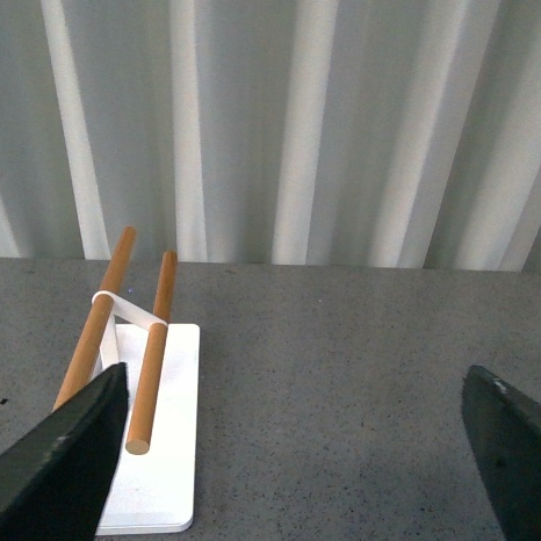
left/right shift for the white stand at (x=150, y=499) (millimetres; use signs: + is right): -87
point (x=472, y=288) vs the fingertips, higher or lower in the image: higher
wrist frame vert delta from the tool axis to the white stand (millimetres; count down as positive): 261
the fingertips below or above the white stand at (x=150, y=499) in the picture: above
